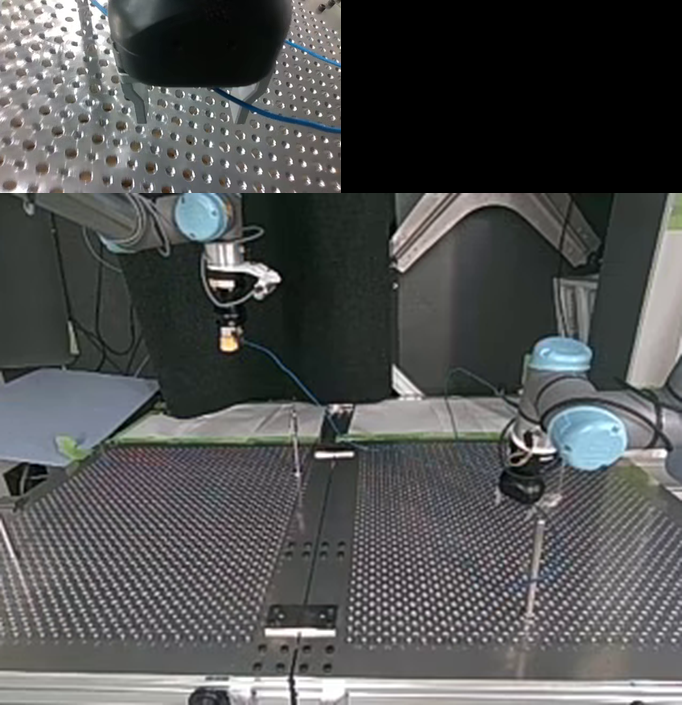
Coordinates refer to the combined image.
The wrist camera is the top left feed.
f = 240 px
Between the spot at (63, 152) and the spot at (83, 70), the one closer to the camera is the spot at (63, 152).
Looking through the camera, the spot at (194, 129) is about 0.203 metres away.
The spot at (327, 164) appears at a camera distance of 0.216 metres.
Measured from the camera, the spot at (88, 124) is 0.185 metres away.
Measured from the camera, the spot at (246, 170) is 0.195 metres away.
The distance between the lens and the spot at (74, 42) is 0.219 metres.
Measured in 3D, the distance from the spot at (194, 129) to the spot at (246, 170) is 0.052 metres.
